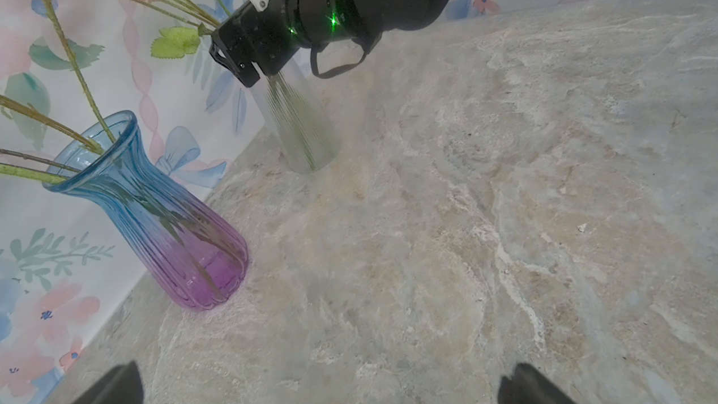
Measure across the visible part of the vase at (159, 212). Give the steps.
True size: about 22.8 cm
Opposite edges: (79, 142), (240, 283)
Size in the image = sqrt((240 - 79)^2 + (283 - 142)^2) = 214 px
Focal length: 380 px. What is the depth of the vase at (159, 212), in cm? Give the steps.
Depth = focal length * true size / size in the image = 380 * 22.8 / 214 = 40.5 cm
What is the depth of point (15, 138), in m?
0.48
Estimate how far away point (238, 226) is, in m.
0.55
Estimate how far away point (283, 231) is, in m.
0.50
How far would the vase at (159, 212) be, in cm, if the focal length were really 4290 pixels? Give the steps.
Depth = focal length * true size / size in the image = 4290 * 22.8 / 214 = 457.1 cm
